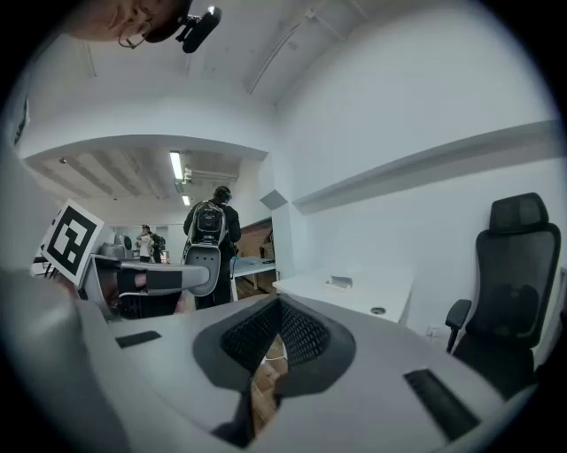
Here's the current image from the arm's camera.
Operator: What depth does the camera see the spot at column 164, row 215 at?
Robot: I'd say 3.75 m.
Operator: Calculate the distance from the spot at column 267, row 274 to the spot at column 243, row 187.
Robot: It comes to 1.91 m.
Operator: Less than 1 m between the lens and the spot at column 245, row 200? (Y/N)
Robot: N
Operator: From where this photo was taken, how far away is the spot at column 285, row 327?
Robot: 0.09 m or so.
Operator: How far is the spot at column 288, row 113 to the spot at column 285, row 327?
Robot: Best guess: 1.93 m.
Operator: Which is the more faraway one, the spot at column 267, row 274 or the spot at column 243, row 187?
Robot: Probably the spot at column 243, row 187.
